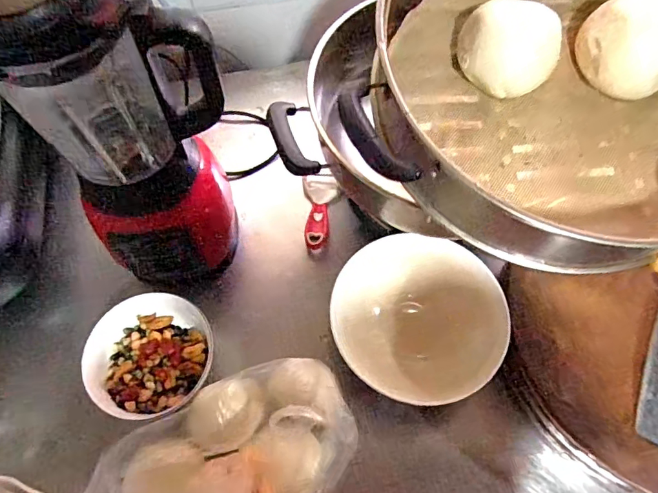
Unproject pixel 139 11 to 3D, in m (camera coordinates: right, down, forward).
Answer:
(-0.149, -0.185, 0.371)

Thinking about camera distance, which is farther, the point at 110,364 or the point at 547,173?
the point at 110,364

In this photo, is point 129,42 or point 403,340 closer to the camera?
point 129,42

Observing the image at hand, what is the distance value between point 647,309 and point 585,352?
0.10 m

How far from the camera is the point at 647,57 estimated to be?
407 millimetres

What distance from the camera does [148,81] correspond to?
0.41 m

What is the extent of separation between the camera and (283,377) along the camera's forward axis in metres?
0.54

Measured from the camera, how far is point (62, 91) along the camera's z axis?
14.55 inches

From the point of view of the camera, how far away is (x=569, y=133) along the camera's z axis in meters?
0.44

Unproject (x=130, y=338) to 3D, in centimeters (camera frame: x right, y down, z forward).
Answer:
(-25.7, 11.9, 60.7)

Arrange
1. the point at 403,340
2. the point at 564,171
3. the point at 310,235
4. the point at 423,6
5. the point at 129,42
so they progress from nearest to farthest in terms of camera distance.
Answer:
1. the point at 129,42
2. the point at 564,171
3. the point at 423,6
4. the point at 403,340
5. the point at 310,235

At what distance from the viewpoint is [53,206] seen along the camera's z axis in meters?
0.72

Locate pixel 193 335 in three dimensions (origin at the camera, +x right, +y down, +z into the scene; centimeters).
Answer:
(-17.6, 11.5, 61.0)

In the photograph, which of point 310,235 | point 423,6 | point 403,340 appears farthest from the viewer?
point 310,235

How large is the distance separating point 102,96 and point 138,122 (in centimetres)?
4.3

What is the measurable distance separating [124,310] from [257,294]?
19.9 cm

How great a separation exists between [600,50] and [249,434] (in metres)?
0.53

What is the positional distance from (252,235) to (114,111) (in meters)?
0.35

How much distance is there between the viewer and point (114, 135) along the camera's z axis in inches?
16.93

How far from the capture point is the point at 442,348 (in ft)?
2.02

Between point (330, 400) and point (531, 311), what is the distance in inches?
11.12

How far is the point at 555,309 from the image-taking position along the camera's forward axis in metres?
0.60

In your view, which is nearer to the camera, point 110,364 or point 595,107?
point 595,107
